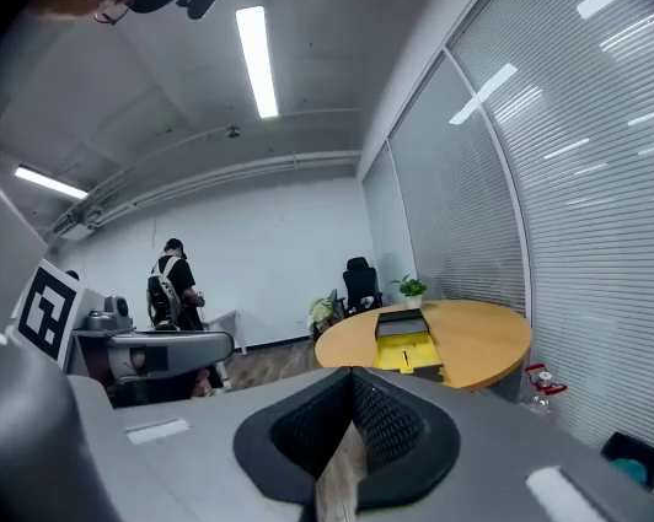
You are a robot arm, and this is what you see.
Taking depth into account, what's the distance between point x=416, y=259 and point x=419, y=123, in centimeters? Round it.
119 cm
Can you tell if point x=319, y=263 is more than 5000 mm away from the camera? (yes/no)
no
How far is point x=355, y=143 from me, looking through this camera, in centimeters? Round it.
267 cm
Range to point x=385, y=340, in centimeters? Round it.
63 cm
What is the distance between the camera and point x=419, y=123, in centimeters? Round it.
118 cm
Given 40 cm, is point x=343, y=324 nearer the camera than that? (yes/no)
no
